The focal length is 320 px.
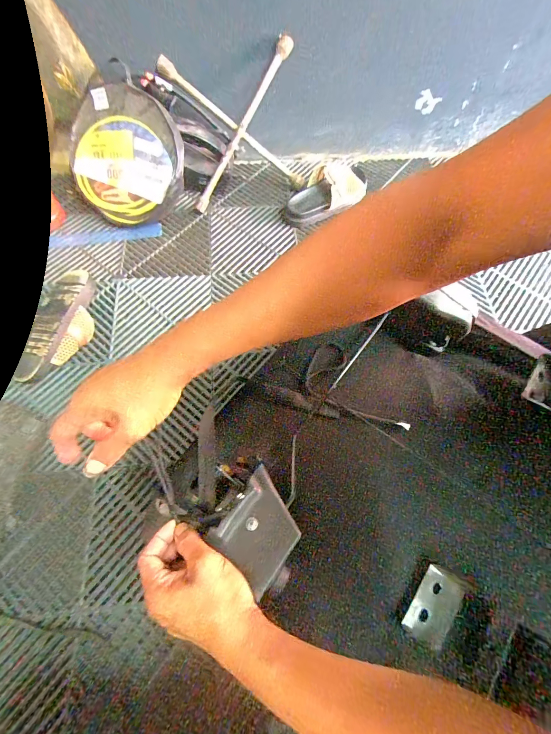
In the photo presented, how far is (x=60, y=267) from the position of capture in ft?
2.262

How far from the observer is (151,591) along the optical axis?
0.287m

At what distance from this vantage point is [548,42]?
710mm

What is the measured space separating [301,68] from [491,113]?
0.537 meters

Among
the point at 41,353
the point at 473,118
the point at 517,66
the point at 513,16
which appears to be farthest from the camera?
the point at 473,118

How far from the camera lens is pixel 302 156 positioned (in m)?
0.866

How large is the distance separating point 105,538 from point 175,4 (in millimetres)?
990

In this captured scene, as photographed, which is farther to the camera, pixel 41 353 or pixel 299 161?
pixel 299 161

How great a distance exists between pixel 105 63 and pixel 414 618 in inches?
40.59

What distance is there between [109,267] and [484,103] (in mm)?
1010

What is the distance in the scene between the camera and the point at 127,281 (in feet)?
2.270

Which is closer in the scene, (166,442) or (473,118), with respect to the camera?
(166,442)

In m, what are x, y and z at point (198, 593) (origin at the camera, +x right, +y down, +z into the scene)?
(-0.066, 0.196, 0.277)

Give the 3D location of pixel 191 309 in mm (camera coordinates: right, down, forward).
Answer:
(-177, -121, 676)

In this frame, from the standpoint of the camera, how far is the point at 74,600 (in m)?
0.475

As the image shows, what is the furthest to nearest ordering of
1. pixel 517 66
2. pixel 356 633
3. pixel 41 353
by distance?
pixel 517 66, pixel 41 353, pixel 356 633

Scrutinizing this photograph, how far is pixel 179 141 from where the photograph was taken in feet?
2.185

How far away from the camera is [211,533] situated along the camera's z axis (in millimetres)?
324

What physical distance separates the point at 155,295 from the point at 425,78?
769 millimetres

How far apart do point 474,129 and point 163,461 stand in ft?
3.700

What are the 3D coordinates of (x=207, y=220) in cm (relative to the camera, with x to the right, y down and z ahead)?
(-16.3, -35.0, 76.7)

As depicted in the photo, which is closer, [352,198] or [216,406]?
[216,406]

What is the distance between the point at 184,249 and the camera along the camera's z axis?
0.730 meters
